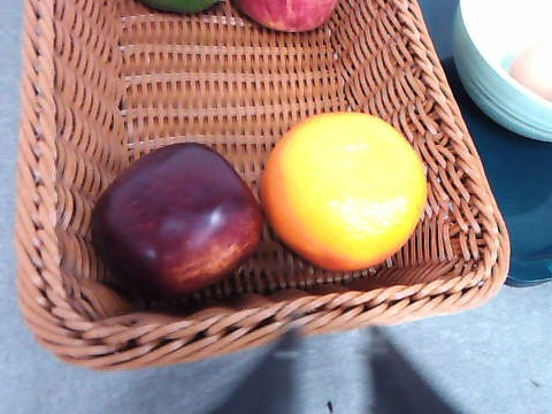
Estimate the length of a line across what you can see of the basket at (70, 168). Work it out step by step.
Physical size ≈ 19.7 cm
Opposite edges: (20, 154), (477, 154)
Apparent size = 477 - 20 = 457 px
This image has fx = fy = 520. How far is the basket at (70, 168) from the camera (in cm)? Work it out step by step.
Depth = focal length * physical size / apparent size = 520 * 19.7 / 457 = 22.4 cm
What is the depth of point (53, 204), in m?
0.194
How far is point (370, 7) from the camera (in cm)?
31.4
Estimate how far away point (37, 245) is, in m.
0.187
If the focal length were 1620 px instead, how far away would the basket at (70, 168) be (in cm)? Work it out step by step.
Depth = focal length * physical size / apparent size = 1620 * 19.7 / 457 = 69.8 cm
